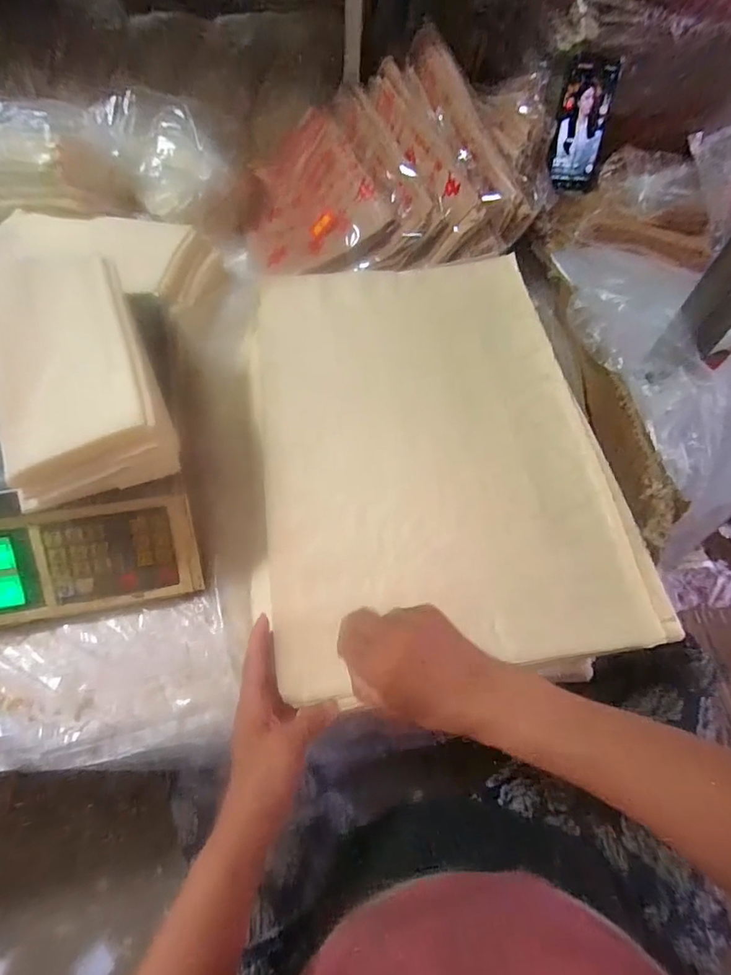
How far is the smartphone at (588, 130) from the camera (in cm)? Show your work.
Opposite edges: (598, 54), (565, 190)
Actual size parallel to the image plane ~ 19.9 cm
Size in pixels = sqrt((598 - 565)**2 + (190 - 54)**2) = 140 px
Focal length ~ 490 px
Depth = focal length * actual size / size in pixels = 490 * 19.9 / 140 = 69.7 cm
